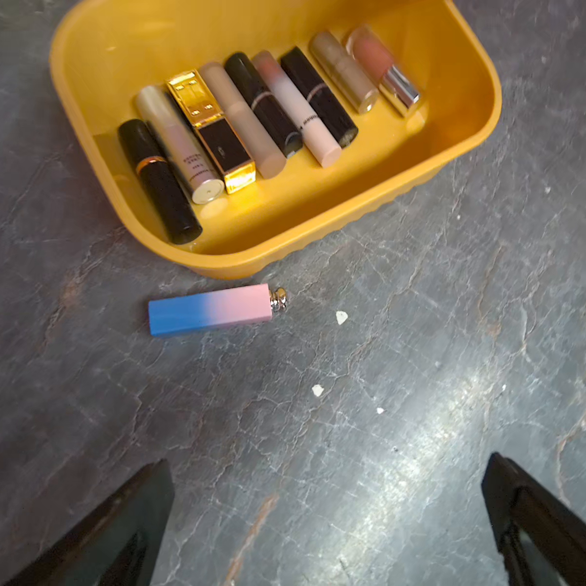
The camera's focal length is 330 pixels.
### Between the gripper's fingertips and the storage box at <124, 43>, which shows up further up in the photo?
The storage box at <124, 43>

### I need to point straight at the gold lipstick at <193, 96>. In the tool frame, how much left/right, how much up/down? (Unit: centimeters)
Left 9.0 centimeters, then up 9.7 centimeters

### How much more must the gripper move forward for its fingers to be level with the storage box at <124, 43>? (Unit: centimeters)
17.5 centimeters

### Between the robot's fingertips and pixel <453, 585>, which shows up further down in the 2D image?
Pixel <453, 585>

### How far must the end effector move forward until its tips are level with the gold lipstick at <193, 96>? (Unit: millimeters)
190 millimeters

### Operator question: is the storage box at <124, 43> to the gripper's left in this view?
Yep

